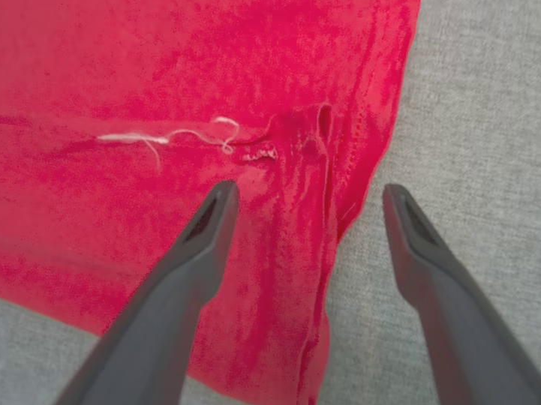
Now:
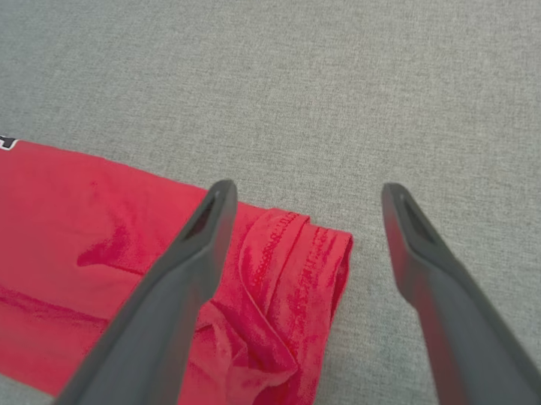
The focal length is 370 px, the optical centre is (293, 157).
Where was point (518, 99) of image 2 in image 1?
out of view
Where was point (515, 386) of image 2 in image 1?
on the gripper
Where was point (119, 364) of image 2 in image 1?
on the gripper
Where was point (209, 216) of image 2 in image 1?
on the gripper
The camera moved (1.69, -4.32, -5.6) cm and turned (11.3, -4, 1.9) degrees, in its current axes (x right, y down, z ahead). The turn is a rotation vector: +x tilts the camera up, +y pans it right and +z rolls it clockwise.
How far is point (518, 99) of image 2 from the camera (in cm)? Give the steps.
Same point in image 1: out of view, so can't triangulate
Estimated depth ≈ 21.2 cm
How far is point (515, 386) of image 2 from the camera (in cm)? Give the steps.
Same point in image 1: it moves with the camera, so can't triangulate
Estimated depth ≈ 5.6 cm
